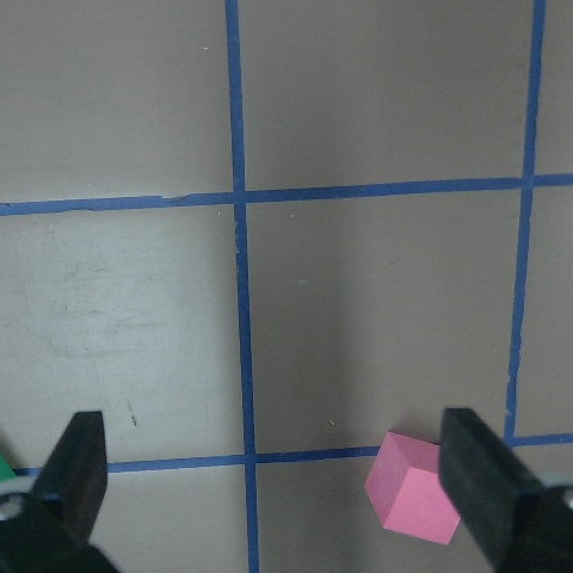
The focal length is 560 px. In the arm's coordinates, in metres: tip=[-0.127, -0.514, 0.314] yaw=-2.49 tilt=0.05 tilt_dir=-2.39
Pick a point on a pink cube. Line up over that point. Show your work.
Pink cube: at (408, 498)
Where the gripper would land: (234, 255)
Offset right in the picture ≈ 0.138 m
Offset up in the picture ≈ -0.195 m
Picture right, in the arm's axes = (cos(yaw), sin(yaw)) = (cos(-2.49), sin(-2.49)) = (-0.795, -0.606)
Picture up, in the arm's axes = (-sin(yaw), cos(yaw)) = (0.606, -0.795)
Move = offset right * picture right + offset up * picture up = 0.138 * (-0.795, -0.606) + (-0.195) * (0.606, -0.795) = (-0.228, 0.071) m
Goal = tip + move = (-0.127, -0.514) + (-0.228, 0.071) = (-0.355, -0.443) m
Length of the move = sqrt((-0.228)^2 + 0.071^2) = 0.239 m
Lined up to begin with (within 0.02 m)? 0.239 >= 0.02, so no
